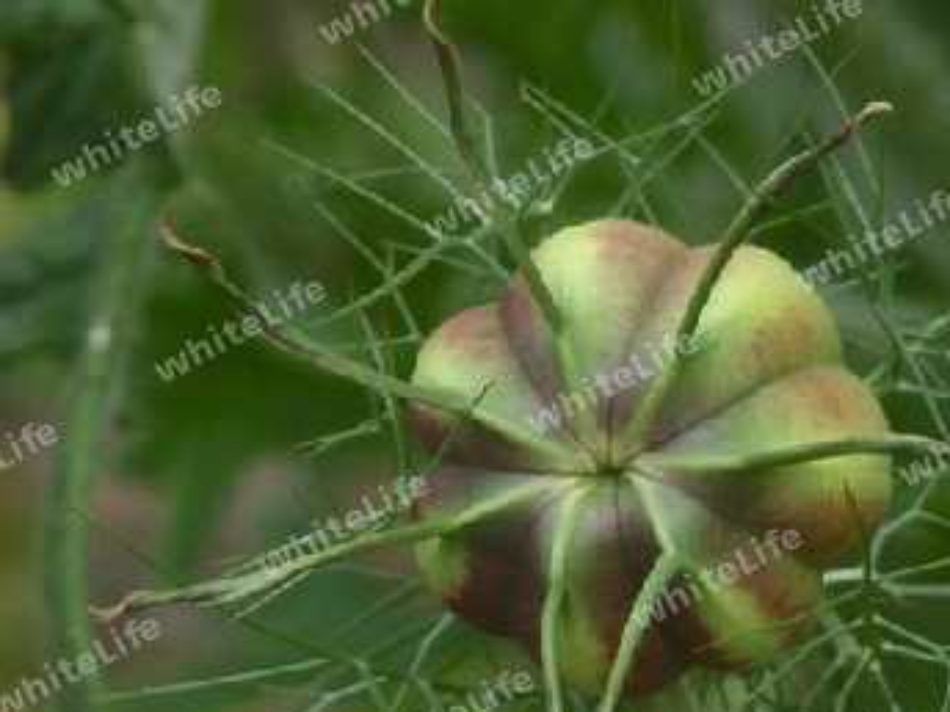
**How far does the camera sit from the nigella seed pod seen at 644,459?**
8.6 in.

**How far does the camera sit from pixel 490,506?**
8.6 in.

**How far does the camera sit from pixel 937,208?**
11.5 in.

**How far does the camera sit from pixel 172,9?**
11.2 in.

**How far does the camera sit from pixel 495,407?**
8.7 in.

